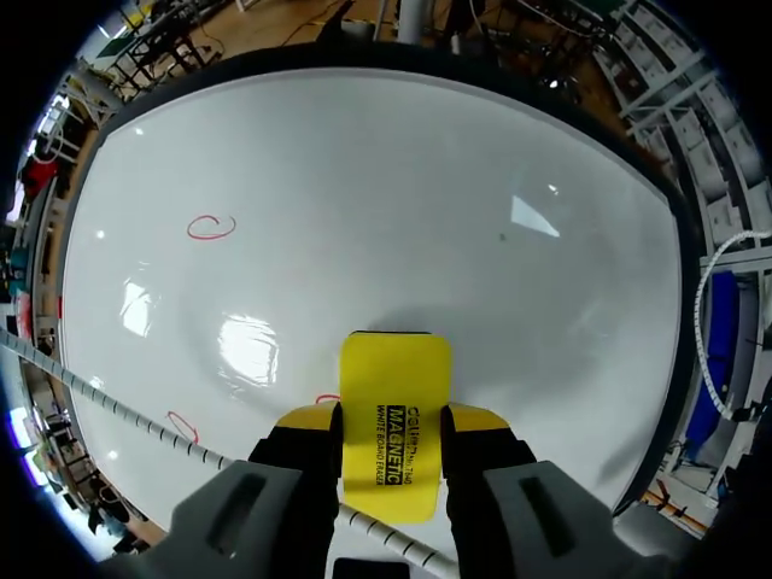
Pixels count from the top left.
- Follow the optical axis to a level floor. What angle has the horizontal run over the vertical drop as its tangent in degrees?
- 3 deg.
